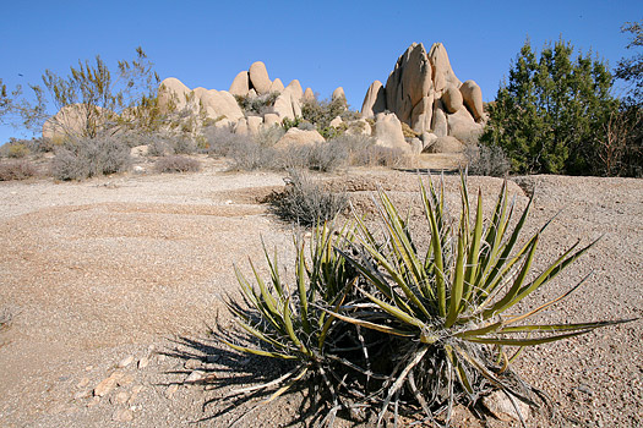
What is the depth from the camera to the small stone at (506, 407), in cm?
169.5
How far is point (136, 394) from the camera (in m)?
2.156
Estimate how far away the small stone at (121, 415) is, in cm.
199.7
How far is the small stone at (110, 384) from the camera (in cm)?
222.5
